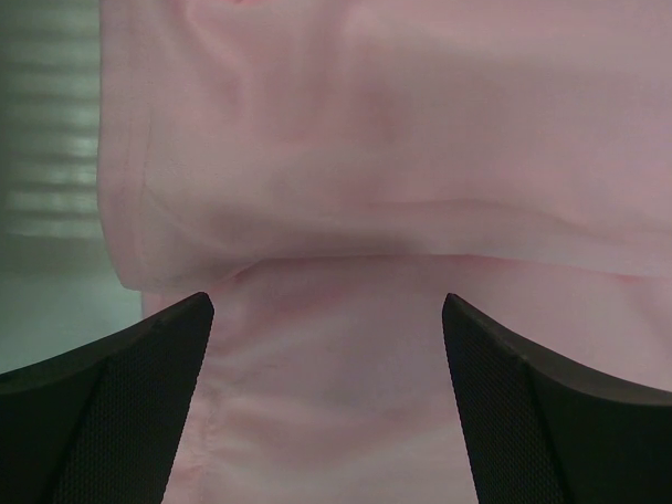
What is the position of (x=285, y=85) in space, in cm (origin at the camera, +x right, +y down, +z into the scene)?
(-1.9, -6.3, 16.3)

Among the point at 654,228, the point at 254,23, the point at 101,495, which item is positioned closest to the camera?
the point at 101,495

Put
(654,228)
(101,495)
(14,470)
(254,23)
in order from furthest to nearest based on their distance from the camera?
(654,228) > (254,23) > (101,495) > (14,470)

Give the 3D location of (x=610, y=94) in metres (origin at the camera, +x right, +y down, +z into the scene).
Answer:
(0.111, -0.063, 0.172)

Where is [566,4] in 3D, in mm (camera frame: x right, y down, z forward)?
(88, -95, 163)

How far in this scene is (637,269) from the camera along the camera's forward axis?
0.615ft

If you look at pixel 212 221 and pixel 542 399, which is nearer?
pixel 542 399

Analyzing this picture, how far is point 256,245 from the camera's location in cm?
17.5

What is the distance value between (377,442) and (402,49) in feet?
0.551

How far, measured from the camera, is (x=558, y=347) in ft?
0.634

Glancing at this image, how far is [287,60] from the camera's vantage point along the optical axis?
0.161 metres

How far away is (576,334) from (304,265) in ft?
0.412

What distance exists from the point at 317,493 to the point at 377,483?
0.028 meters

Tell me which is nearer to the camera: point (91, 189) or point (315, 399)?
point (91, 189)

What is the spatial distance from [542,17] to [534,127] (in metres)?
0.041

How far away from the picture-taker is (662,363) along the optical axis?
19.8 centimetres

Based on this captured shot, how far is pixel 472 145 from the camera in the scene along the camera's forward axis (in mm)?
172

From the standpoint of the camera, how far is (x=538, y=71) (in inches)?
6.61

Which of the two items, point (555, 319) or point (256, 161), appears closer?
point (256, 161)

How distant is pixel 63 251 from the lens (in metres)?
0.171

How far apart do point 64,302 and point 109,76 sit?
9.0 centimetres

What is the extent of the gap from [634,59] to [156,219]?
0.200m

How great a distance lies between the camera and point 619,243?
0.185 m
